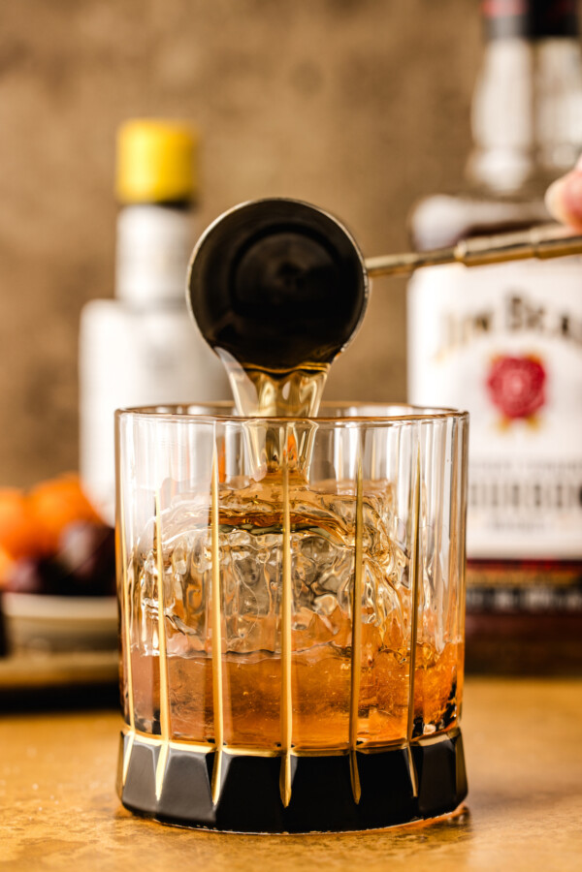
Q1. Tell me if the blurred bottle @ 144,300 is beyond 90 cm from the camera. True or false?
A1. false

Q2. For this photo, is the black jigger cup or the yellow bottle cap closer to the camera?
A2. black jigger cup

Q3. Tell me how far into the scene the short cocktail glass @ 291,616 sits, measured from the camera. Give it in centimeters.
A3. 38.7

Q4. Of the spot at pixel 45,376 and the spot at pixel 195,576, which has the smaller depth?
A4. spot at pixel 195,576

